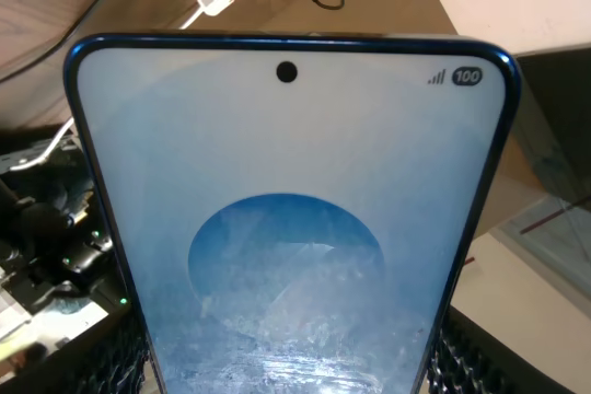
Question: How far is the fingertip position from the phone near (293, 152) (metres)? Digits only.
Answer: 0.052

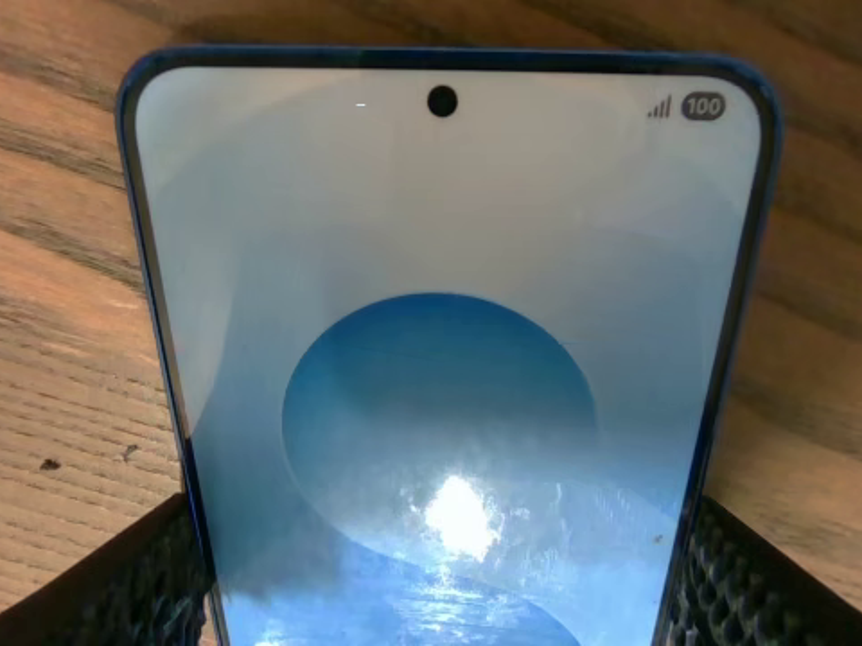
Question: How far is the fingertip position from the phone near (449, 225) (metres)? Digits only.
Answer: 0.054

